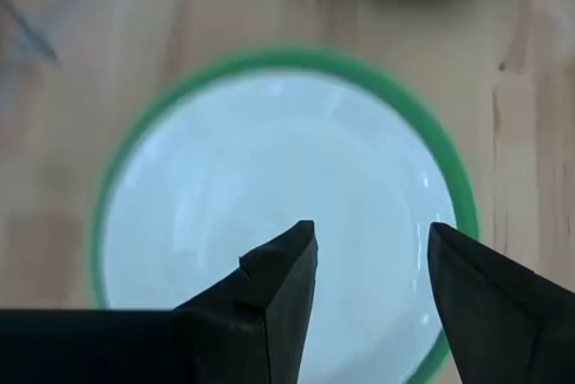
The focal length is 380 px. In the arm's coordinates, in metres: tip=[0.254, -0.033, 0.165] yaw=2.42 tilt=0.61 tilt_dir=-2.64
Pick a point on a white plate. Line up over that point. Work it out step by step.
White plate: at (273, 147)
Going straight down, the gripper lands at: (284, 254)
Offset right in the picture ≈ -0.013 m
Offset up in the picture ≈ 0.070 m
Picture right, in the arm's axes = (cos(yaw), sin(yaw)) = (cos(2.42), sin(2.42)) = (-0.751, 0.661)
Picture up, in the arm's axes = (-sin(yaw), cos(yaw)) = (-0.661, -0.751)
Move = offset right * picture right + offset up * picture up = -0.013 * (-0.751, 0.661) + 0.070 * (-0.661, -0.751) = (-0.037, -0.061) m
Target = tip + move = (0.254, -0.033) + (-0.037, -0.061) = (0.217, -0.094) m
Length of the move = sqrt((-0.037)^2 + (-0.061)^2) = 0.071 m
Lined up before the move (within 0.02 m)? 0.071 >= 0.02, so no
